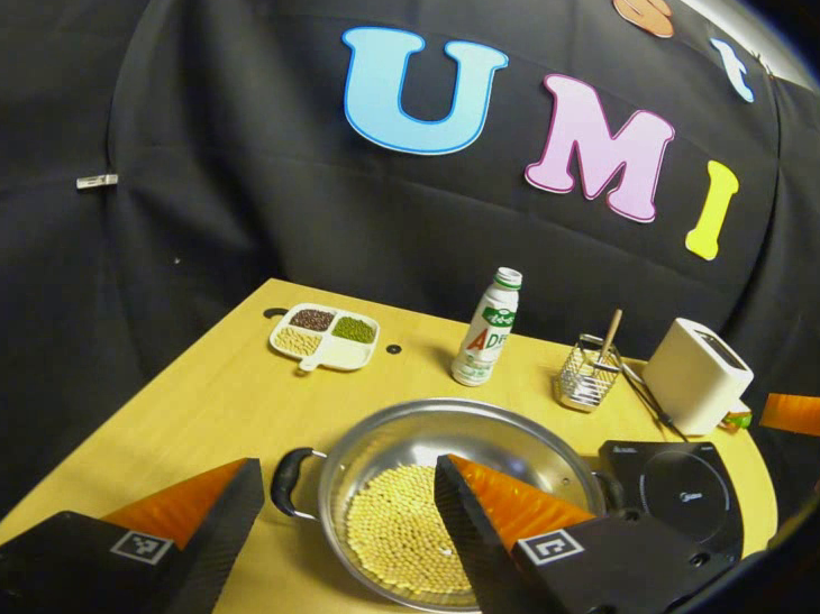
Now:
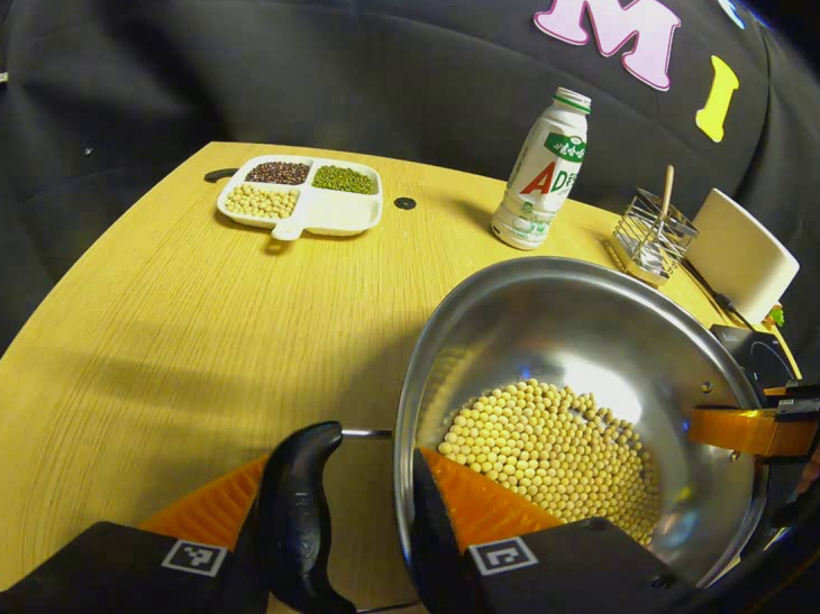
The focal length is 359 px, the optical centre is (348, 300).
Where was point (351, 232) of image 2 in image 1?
[349, 369]
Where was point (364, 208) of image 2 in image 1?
[361, 353]
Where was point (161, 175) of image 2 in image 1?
[233, 302]
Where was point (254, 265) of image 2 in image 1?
[283, 384]
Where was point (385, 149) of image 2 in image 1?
[398, 298]
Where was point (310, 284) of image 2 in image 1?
[315, 402]
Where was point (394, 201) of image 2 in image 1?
[386, 347]
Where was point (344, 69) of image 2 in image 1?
[372, 232]
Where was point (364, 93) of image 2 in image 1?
[385, 252]
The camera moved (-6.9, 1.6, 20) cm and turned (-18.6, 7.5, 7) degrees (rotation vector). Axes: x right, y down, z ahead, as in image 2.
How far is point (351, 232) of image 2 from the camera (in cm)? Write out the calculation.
Match in image 1: (349, 369)
Lens distortion: too large to triangulate
Depth: about 30.9 cm
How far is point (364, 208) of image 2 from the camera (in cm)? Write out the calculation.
Match in image 1: (361, 353)
Lens distortion: too large to triangulate
Depth: about 33.5 cm
